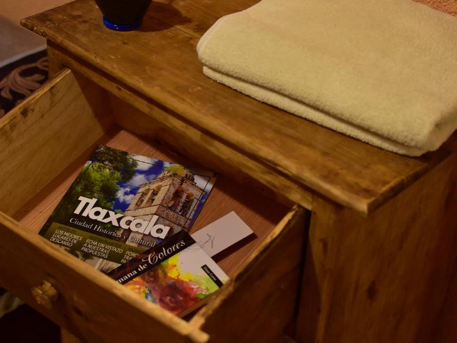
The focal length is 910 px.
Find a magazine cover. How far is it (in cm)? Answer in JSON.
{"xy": [126, 206], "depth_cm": 119.5}
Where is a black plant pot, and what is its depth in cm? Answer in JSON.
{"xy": [123, 8], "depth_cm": 110.9}
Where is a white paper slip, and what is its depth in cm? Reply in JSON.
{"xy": [221, 233], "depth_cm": 114.3}
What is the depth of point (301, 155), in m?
0.957
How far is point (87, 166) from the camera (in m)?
1.241
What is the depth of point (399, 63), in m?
0.997
